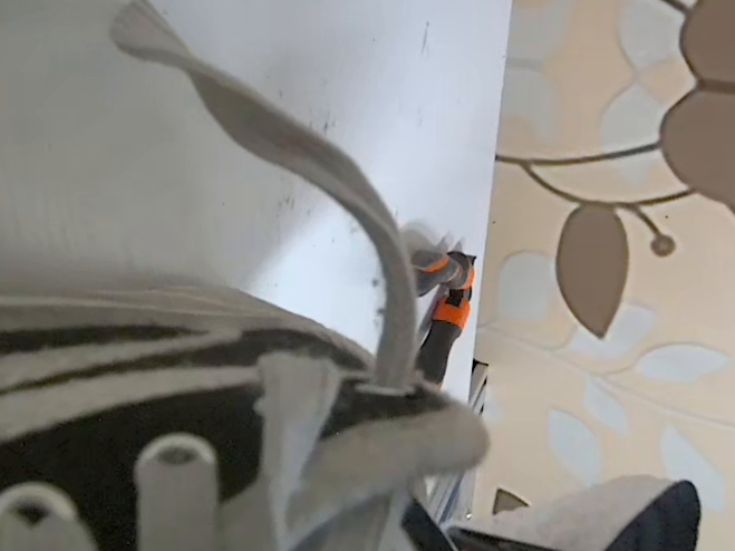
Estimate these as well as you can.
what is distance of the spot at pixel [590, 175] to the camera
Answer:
Approx. 58 centimetres.
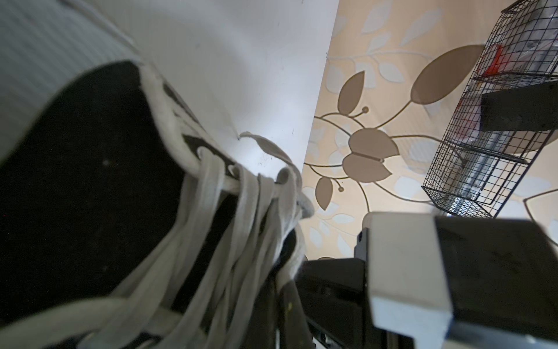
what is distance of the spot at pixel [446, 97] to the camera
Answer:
Approx. 46 centimetres.
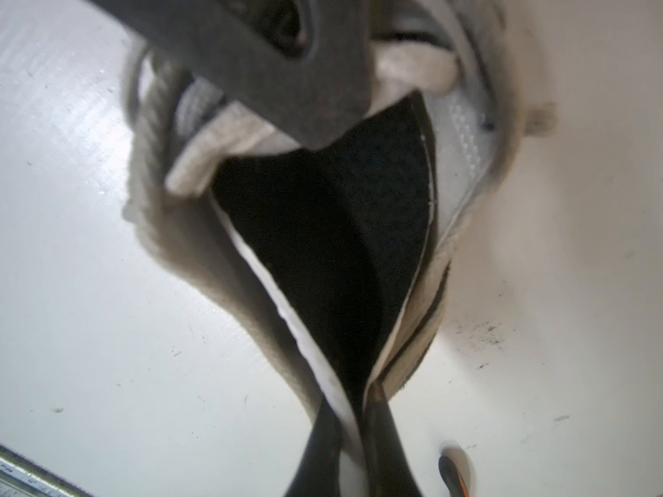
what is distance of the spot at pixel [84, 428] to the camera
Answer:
Approx. 20 centimetres.
